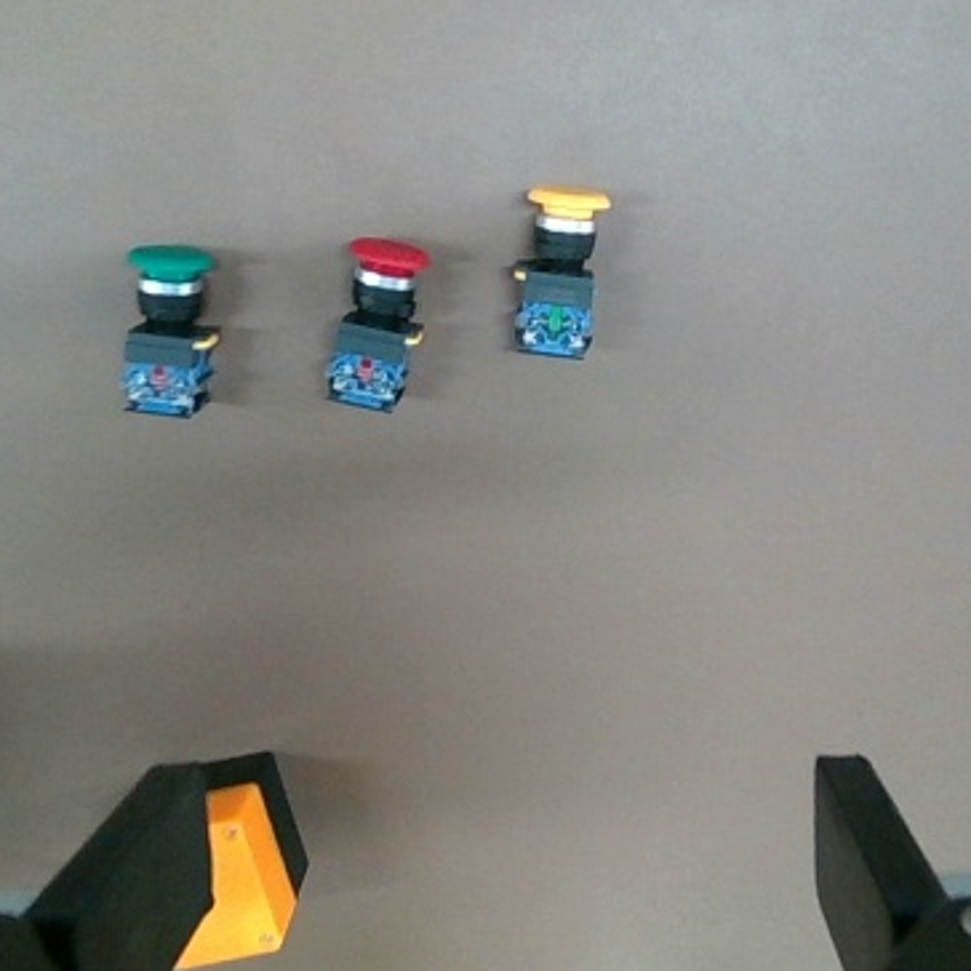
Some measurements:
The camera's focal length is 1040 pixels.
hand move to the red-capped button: Left by 0.07 meters / up by 0.09 meters / forward by 0.33 meters.
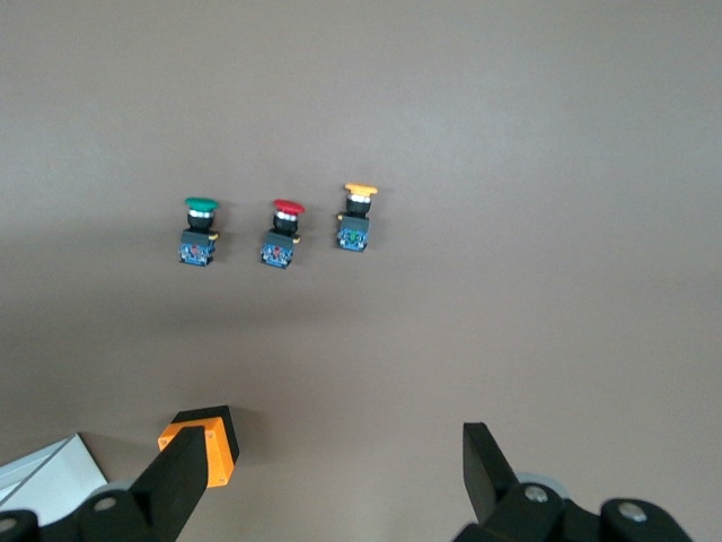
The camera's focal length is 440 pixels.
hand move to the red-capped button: Left by 0.08 meters / up by 0.10 meters / forward by 0.36 meters.
